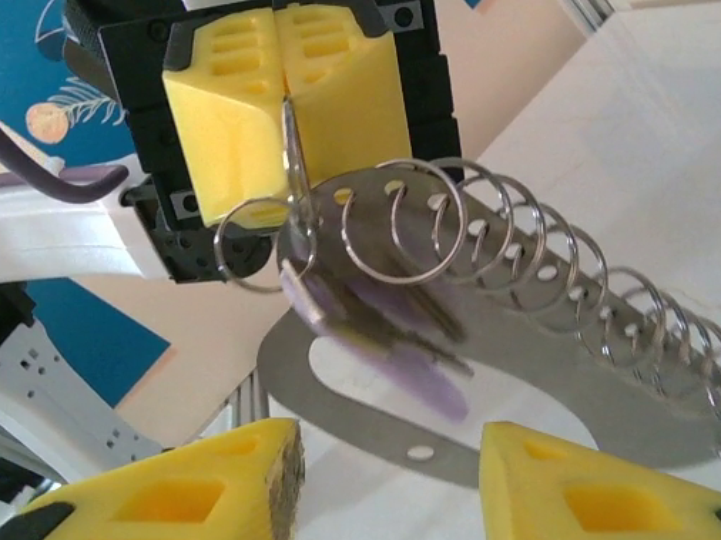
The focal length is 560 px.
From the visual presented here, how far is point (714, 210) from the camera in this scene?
0.399m

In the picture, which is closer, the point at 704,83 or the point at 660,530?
the point at 660,530

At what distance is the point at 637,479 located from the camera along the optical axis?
0.231 ft

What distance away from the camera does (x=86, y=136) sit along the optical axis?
72.2 centimetres

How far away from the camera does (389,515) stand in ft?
1.535

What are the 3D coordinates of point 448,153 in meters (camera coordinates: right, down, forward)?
(0.029, -0.038, 0.180)

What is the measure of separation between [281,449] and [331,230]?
1.77 inches

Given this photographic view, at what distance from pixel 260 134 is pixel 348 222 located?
24mm

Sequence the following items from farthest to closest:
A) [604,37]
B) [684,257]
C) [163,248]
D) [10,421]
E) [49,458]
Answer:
1. [604,37]
2. [49,458]
3. [10,421]
4. [684,257]
5. [163,248]

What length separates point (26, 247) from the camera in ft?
1.035

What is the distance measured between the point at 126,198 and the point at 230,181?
197mm

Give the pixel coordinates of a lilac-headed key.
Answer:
(416, 374)

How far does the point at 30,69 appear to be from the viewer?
2.244 ft

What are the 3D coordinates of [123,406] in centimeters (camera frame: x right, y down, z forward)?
(-35.9, 20.7, 87.0)

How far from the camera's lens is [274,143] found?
0.101m

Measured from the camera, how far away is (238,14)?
0.455ft

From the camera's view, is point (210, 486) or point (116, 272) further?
point (116, 272)

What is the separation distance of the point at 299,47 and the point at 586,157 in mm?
515

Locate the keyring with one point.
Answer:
[311,220]
